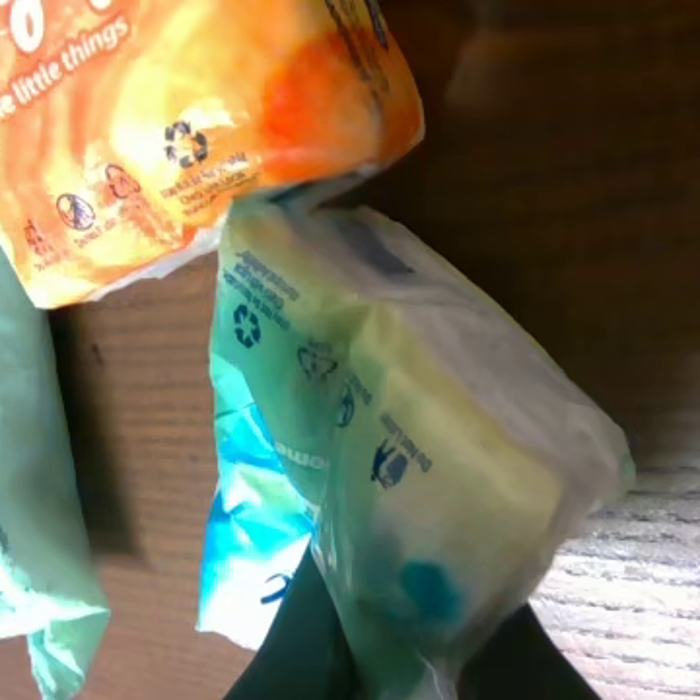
Expressed in the hand's own frame, the displacement to the yellow snack bag seen at (127, 109) is 2.7 centimeters to the left, 6.6 centimeters up and 0.1 centimeters back.
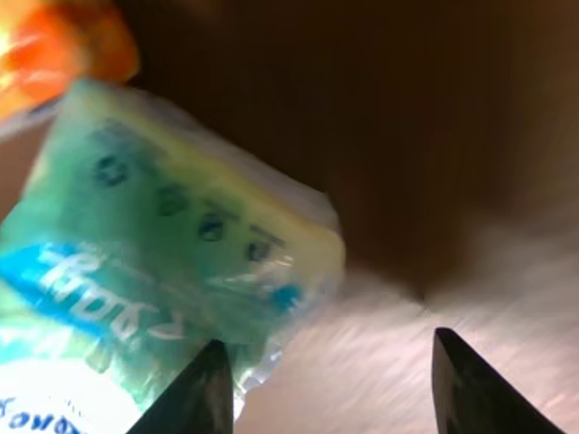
Expressed in the hand's own frame, the displacement to the packet seen at (168, 250) is 2.5 centimeters to the left, 2.6 centimeters up and 0.3 centimeters forward.
